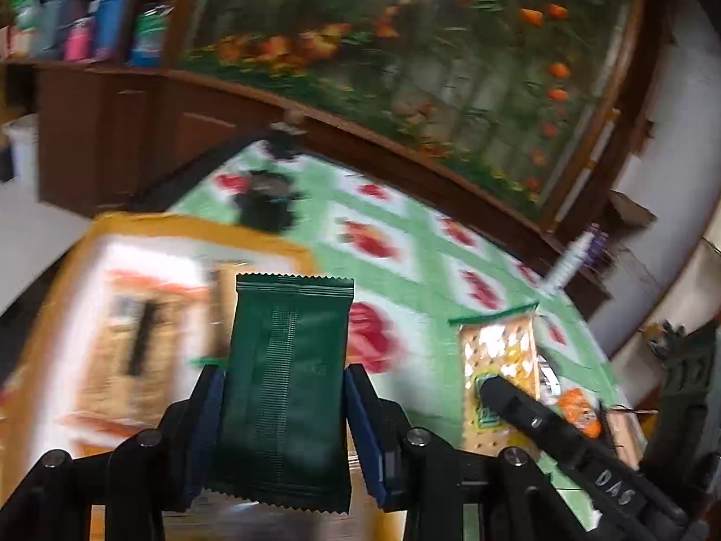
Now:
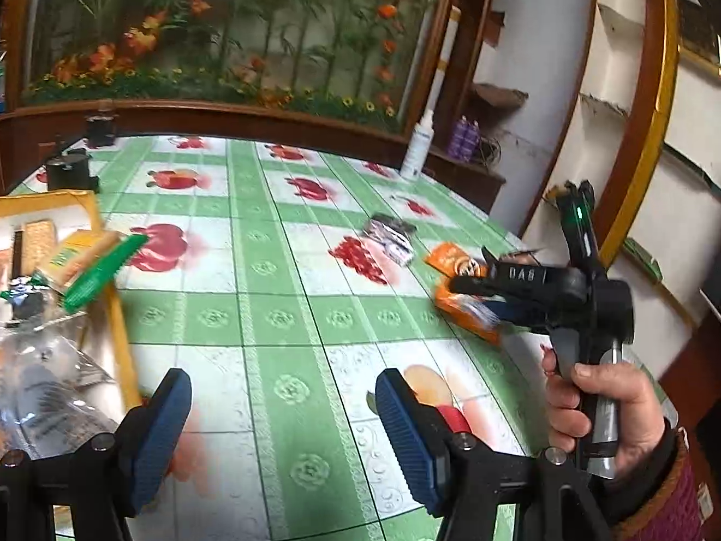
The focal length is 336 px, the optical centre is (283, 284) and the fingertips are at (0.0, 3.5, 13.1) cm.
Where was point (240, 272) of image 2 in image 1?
[439, 392]
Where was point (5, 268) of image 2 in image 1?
[192, 314]
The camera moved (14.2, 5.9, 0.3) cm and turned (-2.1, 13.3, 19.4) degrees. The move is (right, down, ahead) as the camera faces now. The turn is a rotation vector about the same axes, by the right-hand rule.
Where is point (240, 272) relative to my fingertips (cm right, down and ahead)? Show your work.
Match in image 1: (439, 392)
Lens distortion: too large to triangulate
Estimated depth ≈ 30.9 cm
Right of the camera = (x − centre x) × depth ÷ focal length = (240 − 283) × 30.9 ÷ 336 = -4.0 cm
Down from the camera = (y − centre y) × depth ÷ focal length = (272 − 284) × 30.9 ÷ 336 = -1.1 cm
From the fingertips = (right, down, depth) − fingertips = (-4.0, -1.1, 30.9) − (0.0, 3.5, 13.1) = (-4.0, -4.6, 17.8) cm
Would the fingertips close on that exact spot? no
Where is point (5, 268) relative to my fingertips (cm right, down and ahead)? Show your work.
Match in image 1: (192, 314)
Lens distortion: too large to triangulate
Estimated depth ≈ 20.9 cm
Right of the camera ≈ -23.3 cm
Down from the camera ≈ -1.3 cm
From the fingertips = (right, down, depth) − fingertips = (-23.3, -1.3, 20.9) − (0.0, 3.5, 13.1) = (-23.3, -4.8, 7.8) cm
Would the fingertips close on that exact spot? no
